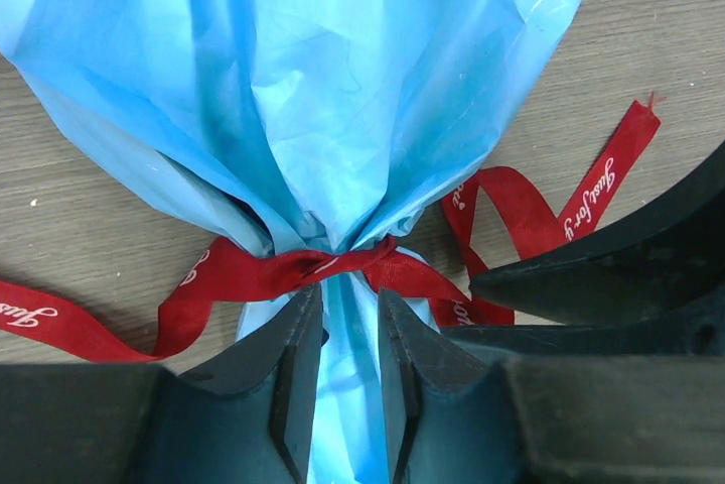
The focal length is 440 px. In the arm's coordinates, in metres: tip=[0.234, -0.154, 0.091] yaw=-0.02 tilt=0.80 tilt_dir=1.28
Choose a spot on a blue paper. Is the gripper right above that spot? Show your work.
Blue paper: pixel (318, 108)
Where the gripper would land: (332, 284)
Gap right in the image ≈ -0.010 m
Gap up in the image ≈ 0.062 m
Image right, in the arm's axes = (cos(yaw), sin(yaw)) = (cos(-0.02), sin(-0.02)) = (1.000, -0.020)
Image up, in the arm's axes = (-sin(yaw), cos(yaw)) = (0.020, 1.000)
Move = gap right * image right + gap up * image up = -0.010 * (1.000, -0.020) + 0.062 * (0.020, 1.000) = (-0.009, 0.062) m
Target = tip + move = (0.234, -0.154) + (-0.009, 0.062) = (0.225, -0.092) m
Length of the move = sqrt((-0.009)^2 + 0.062^2) = 0.063 m
Lined up (within 0.02 m)? 0.063 >= 0.02, so no
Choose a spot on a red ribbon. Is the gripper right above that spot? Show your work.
Red ribbon: pixel (232, 276)
Where the gripper would land: (332, 284)
Gap right in the image ≈ -0.037 m
Gap up in the image ≈ 0.004 m
Image right, in the arm's axes = (cos(yaw), sin(yaw)) = (cos(-0.02), sin(-0.02)) = (1.000, -0.020)
Image up, in the arm's axes = (-sin(yaw), cos(yaw)) = (0.020, 1.000)
Move = gap right * image right + gap up * image up = -0.037 * (1.000, -0.020) + 0.004 * (0.020, 1.000) = (-0.037, 0.005) m
Target = tip + move = (0.234, -0.154) + (-0.037, 0.005) = (0.197, -0.149) m
Length of the move = sqrt((-0.037)^2 + 0.005^2) = 0.037 m
Lined up (within 0.02 m)? 0.037 >= 0.02, so no
